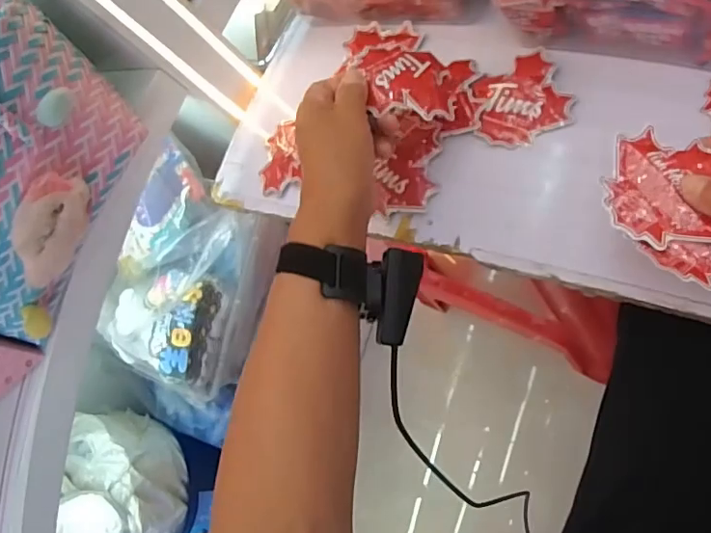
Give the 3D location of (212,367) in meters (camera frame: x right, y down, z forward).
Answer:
(-0.174, 0.114, 0.688)

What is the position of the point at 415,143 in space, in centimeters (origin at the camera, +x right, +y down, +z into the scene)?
(4.9, -10.8, 51.4)

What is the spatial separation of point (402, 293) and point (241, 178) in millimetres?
265

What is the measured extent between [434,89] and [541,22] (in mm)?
106

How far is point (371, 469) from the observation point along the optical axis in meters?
1.204

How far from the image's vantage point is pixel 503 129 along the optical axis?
0.484m

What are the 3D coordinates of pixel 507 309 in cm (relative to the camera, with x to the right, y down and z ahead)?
(19.8, 5.5, 75.6)

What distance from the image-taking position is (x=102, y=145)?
48.6 cm

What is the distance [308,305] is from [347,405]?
0.072 metres

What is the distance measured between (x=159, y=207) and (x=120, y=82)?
17.6 centimetres

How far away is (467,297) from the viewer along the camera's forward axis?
0.788m

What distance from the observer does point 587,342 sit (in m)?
0.688

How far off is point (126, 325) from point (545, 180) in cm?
51.4

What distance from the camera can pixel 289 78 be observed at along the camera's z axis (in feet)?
2.093

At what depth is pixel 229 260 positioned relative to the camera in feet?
2.427

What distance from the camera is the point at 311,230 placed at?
1.320 ft

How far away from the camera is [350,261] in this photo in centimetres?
40.5
